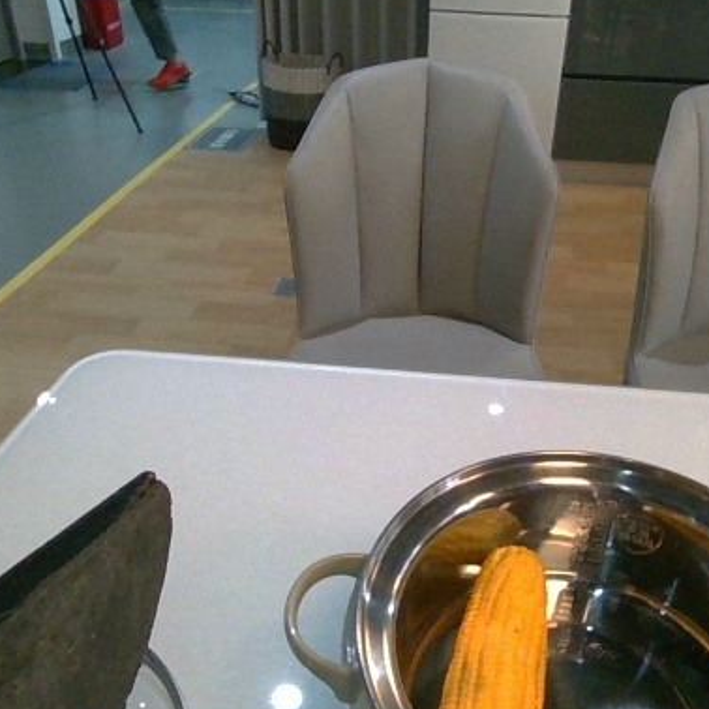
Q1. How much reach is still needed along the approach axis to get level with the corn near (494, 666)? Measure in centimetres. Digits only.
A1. 15.6

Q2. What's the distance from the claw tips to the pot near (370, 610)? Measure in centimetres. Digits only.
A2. 28.3

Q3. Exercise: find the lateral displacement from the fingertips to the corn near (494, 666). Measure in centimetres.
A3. right: 3.4

